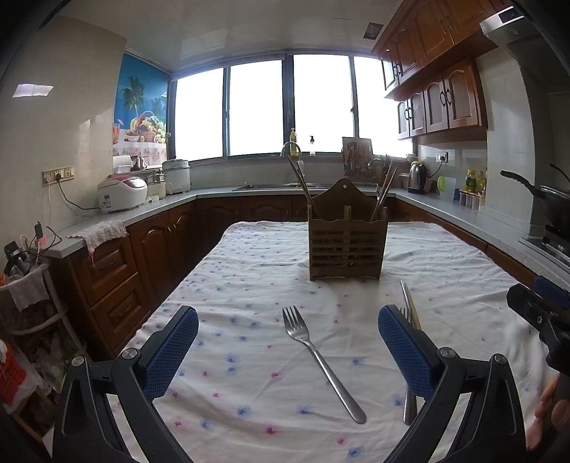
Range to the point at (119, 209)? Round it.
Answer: It's about 40 inches away.
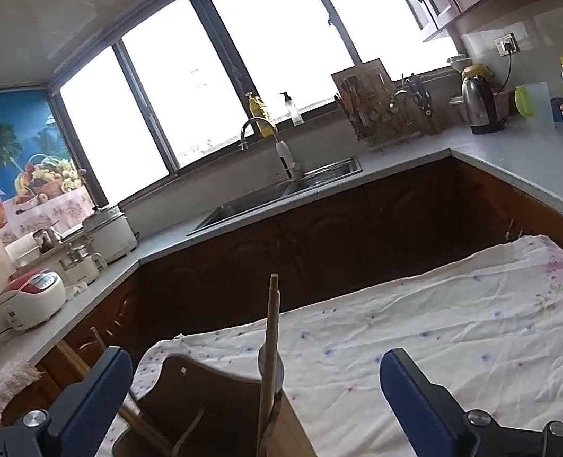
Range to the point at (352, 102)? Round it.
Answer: It's about 56 inches away.
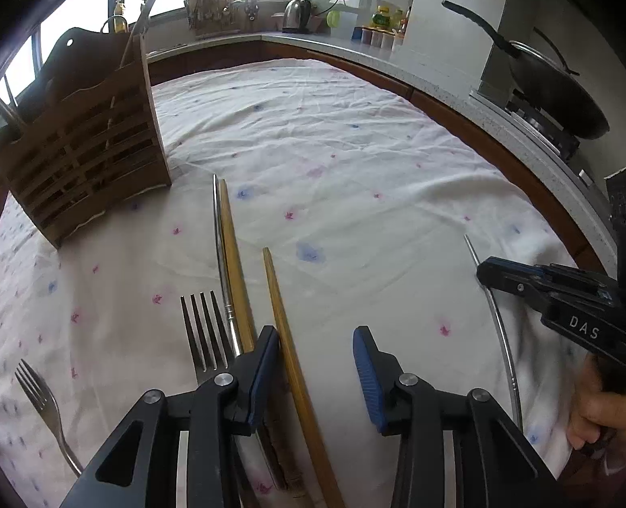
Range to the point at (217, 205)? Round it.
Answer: It's about 7 inches away.
